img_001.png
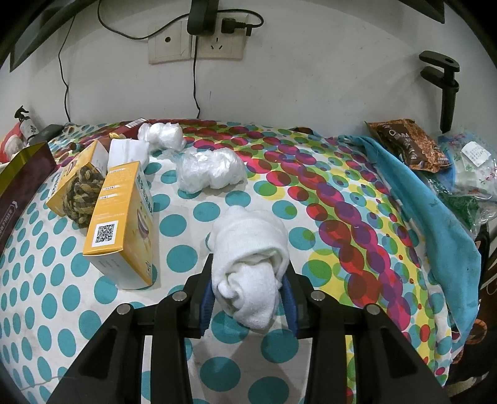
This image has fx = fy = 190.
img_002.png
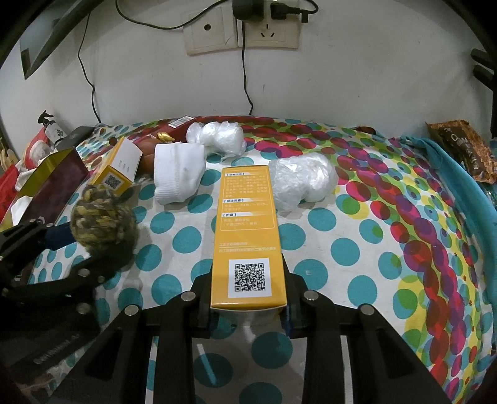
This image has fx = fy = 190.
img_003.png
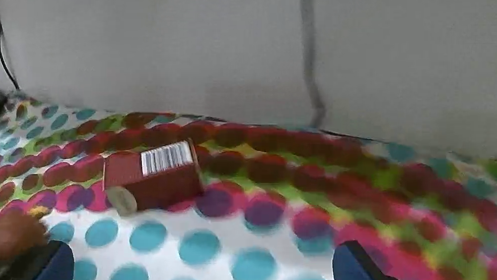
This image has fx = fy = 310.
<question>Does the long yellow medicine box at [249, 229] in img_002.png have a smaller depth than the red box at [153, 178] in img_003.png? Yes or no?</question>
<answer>Yes</answer>
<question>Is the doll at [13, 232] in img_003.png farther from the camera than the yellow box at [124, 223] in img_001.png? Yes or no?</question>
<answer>Yes</answer>
